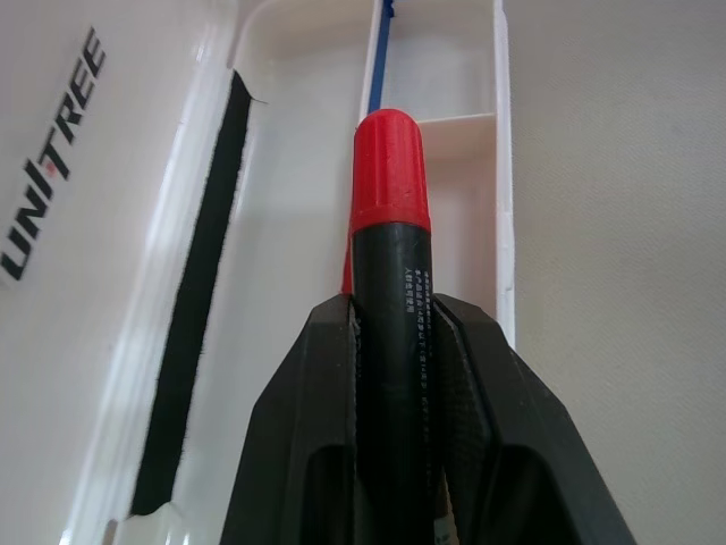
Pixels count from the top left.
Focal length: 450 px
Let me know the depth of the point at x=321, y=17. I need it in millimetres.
156
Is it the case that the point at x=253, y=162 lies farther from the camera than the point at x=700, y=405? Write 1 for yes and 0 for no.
1
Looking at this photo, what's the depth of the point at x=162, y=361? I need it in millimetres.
119
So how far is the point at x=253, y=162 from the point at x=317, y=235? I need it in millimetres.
39
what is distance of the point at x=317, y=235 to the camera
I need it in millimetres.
126
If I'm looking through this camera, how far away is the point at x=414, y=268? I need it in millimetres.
91
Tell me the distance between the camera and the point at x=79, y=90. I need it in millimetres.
102
